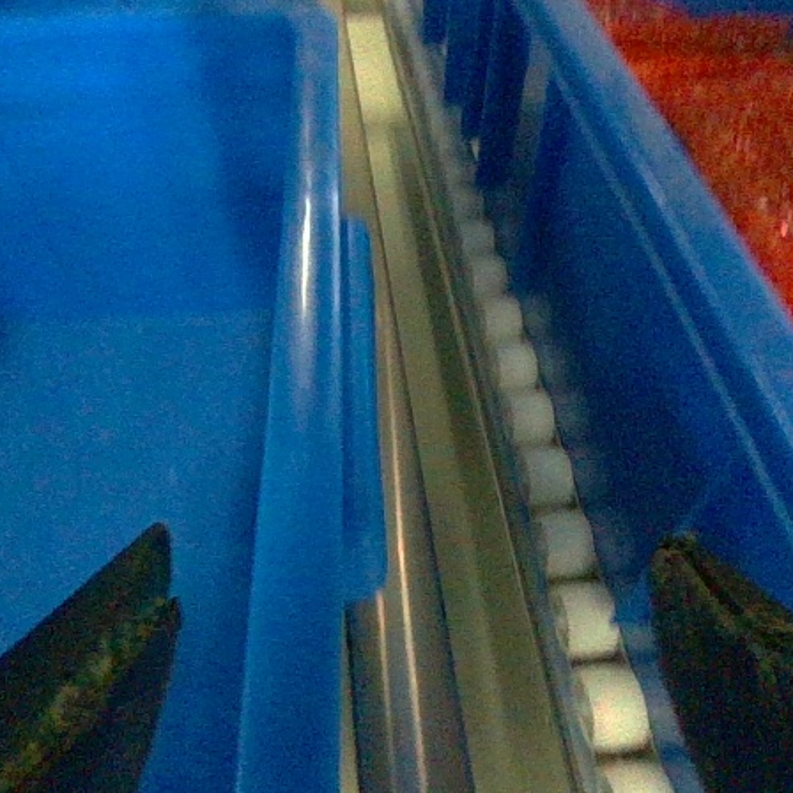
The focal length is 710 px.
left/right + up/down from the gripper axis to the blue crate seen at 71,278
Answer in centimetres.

14.9 cm to the left; 6.3 cm down

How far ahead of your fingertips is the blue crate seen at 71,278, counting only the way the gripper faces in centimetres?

Approx. 25.4 cm

